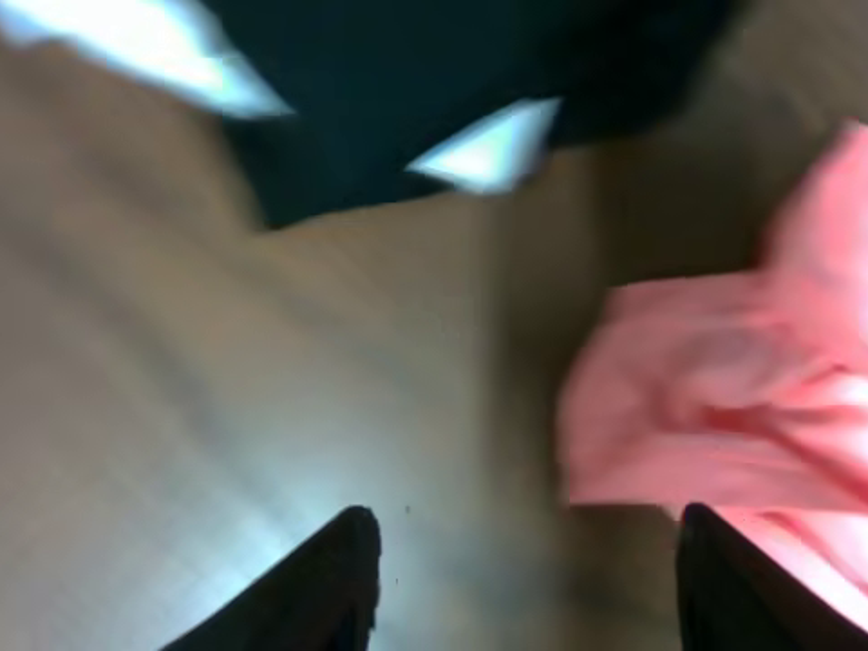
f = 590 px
<question>How far does the black fabric near [574, 47] sit to either side of the jaws?</question>
<answer>right by 1.7 cm</answer>
<question>How far does the pink cloth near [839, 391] sit to either side of the jaws?
(a) right by 12.2 cm (b) left by 12.2 cm</question>
<answer>a</answer>
<question>Project the fingertip-to-pink cloth vector onto the approach axis: how long is it?
(a) 11.7 cm (b) 46.0 cm (c) 23.1 cm (d) 5.9 cm</question>
<answer>a</answer>
<question>Along the approach axis only, how far from the fingertips to the black fabric near [574, 47]?
(a) 11.6 cm (b) 7.1 cm (c) 31.2 cm (d) 19.0 cm</question>
<answer>a</answer>
